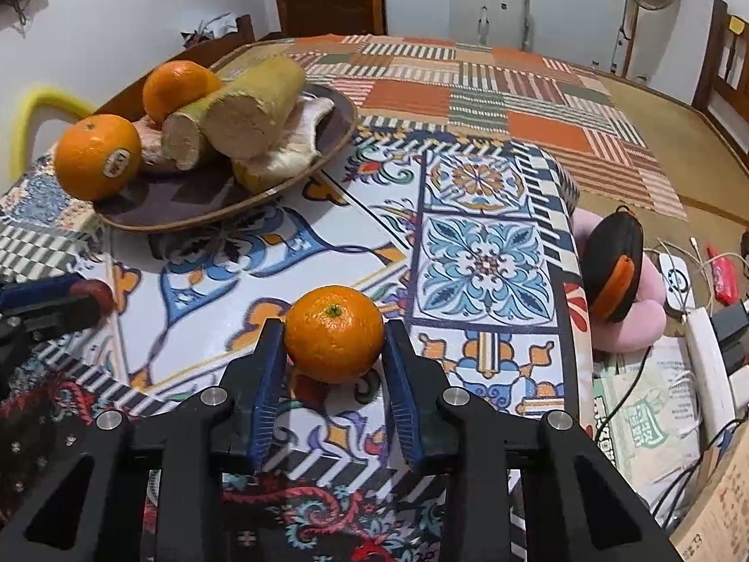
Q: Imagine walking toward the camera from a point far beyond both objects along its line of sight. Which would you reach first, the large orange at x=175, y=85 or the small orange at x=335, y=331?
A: the large orange
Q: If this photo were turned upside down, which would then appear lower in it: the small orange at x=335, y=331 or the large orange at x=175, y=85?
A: the large orange
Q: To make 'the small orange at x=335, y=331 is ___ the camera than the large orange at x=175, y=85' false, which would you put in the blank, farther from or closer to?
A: farther from
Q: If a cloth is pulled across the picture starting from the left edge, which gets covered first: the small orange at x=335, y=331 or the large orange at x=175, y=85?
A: the large orange
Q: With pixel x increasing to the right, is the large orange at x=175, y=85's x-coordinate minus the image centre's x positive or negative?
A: negative
